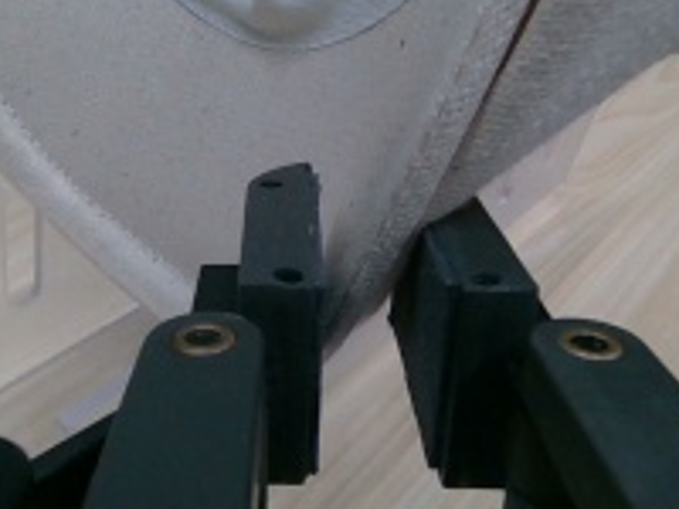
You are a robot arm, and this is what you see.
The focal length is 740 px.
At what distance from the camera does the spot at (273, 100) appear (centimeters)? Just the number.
14.9
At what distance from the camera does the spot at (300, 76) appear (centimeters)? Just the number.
14.4
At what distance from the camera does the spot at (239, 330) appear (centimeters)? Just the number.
7.5
